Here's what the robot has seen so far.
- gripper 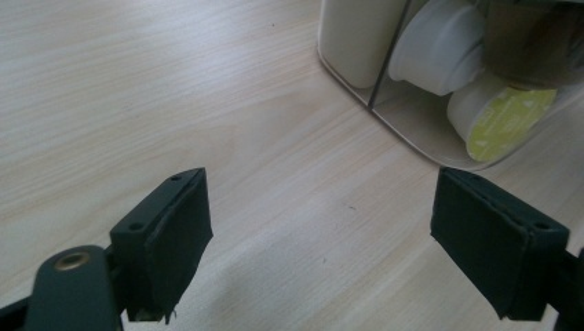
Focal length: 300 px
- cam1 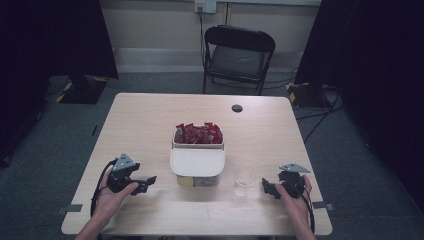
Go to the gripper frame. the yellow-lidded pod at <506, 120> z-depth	150 mm
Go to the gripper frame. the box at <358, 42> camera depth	170 mm
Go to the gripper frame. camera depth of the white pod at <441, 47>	140 mm
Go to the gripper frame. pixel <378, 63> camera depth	168 mm
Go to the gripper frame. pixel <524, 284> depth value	65 mm
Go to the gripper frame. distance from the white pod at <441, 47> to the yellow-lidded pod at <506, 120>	51 mm
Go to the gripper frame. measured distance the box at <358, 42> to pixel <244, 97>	77 mm
